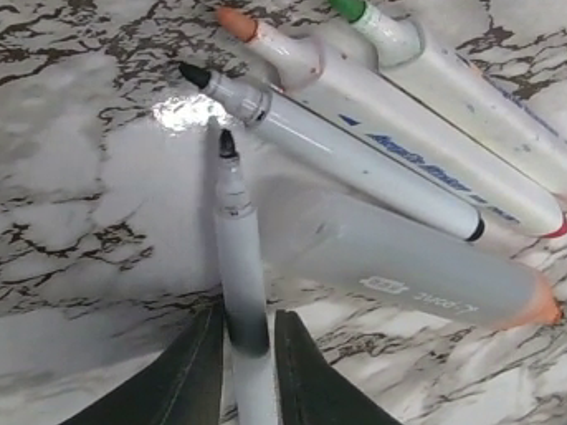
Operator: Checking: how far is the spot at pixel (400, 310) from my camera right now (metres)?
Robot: roughly 0.176 metres
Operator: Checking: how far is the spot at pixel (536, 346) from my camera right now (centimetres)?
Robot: roughly 21.2 centimetres
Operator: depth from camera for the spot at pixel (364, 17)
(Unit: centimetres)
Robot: roughly 12.3 centimetres
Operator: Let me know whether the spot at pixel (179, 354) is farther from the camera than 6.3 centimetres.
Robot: yes
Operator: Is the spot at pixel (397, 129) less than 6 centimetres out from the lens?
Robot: no
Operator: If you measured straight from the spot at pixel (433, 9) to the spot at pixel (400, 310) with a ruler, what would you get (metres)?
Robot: roughly 0.079 metres
